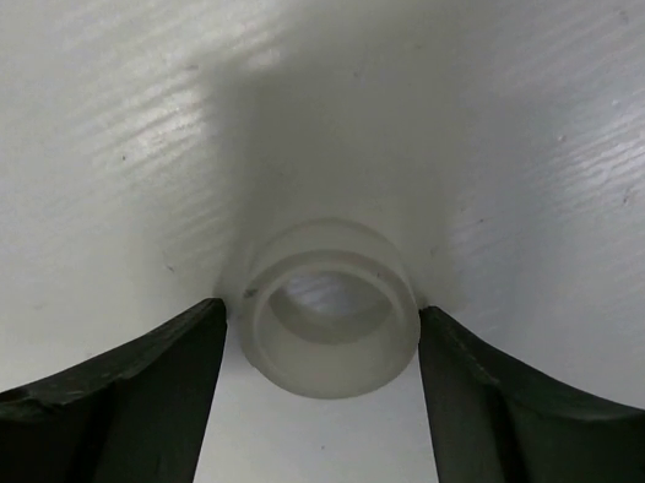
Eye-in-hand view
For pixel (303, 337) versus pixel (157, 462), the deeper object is pixel (303, 337).
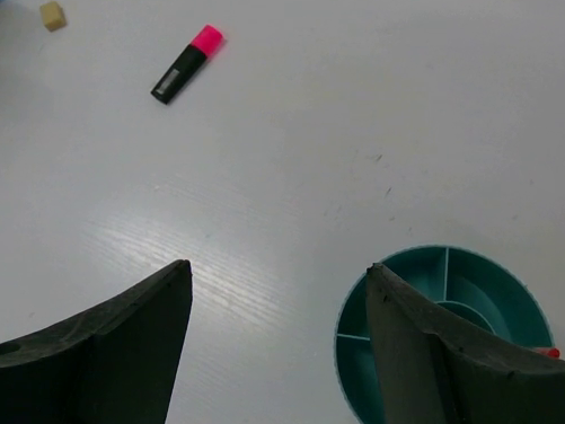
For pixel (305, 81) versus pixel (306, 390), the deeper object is pixel (305, 81).
